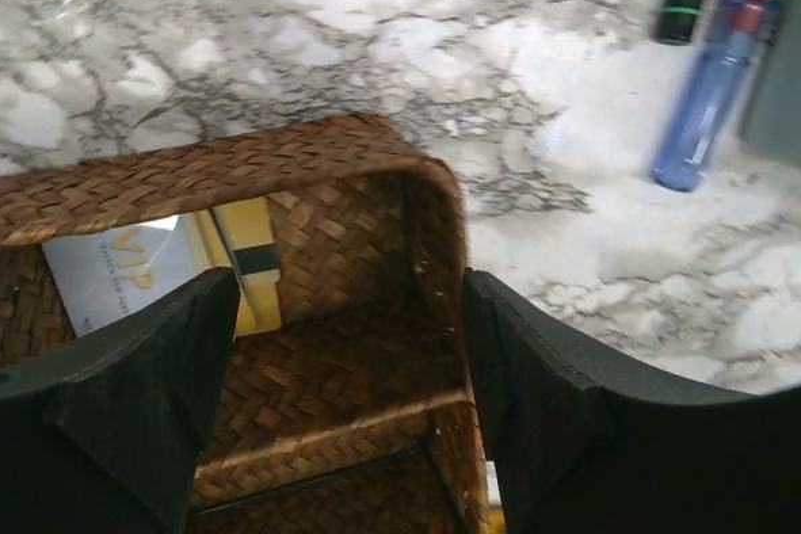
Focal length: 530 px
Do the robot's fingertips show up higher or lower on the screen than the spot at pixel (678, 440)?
higher

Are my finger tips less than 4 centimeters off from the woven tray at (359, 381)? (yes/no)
no

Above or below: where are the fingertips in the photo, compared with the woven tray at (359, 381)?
above

